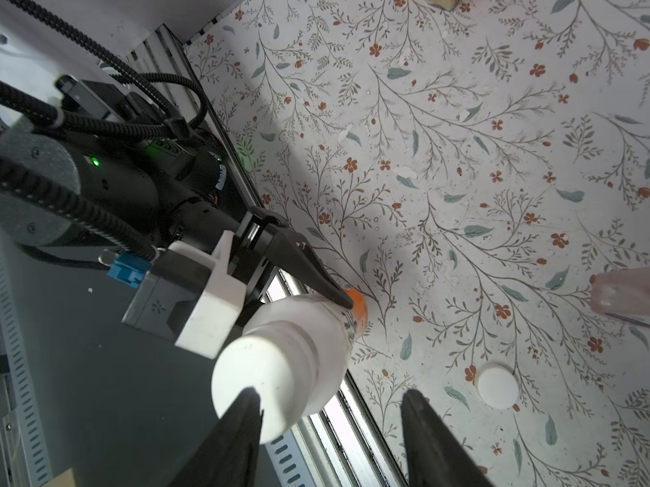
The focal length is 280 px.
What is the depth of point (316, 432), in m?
0.342
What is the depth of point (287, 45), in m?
0.442
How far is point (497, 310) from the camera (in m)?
0.315
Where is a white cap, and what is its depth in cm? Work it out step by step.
Position in the image: (267, 361)
Edges: (230, 343), (298, 420)
Size in the image = √((298 − 230)² + (420 − 343)²) = 103 px
Actual size ≈ 3.9 cm
Distance = focal length × actual size ÷ size in the image = 280 × 3.9 ÷ 103 = 10.6 cm
